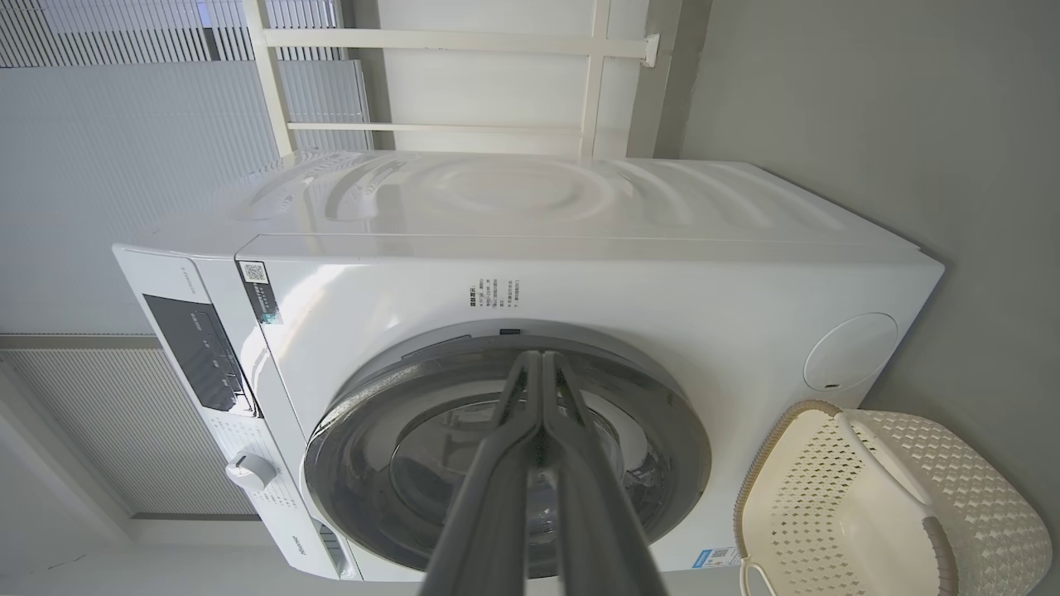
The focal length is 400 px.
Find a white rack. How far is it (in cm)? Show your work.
Location: (594, 46)
Edges: (259, 77), (601, 77)
Span in the image = 601 - 259 = 342 px
Actual span ≈ 80.2 cm
Distance = focal length * actual span / span in the image = 400 * 80.2 / 342 = 93.8 cm
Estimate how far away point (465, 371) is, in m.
0.35
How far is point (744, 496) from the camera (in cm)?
51.0
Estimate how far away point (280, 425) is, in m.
0.44
